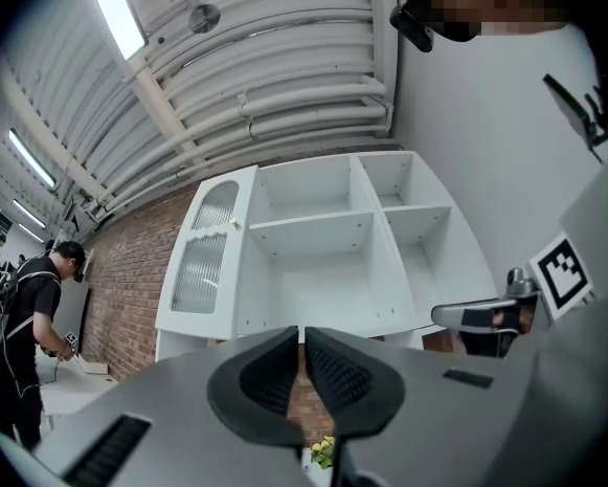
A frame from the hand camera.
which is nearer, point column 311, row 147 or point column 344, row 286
point column 344, row 286
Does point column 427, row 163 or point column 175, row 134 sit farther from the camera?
point column 175, row 134
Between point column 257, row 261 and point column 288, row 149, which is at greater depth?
point column 288, row 149
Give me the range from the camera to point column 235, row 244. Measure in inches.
17.1
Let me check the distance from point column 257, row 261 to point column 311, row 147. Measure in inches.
45.0
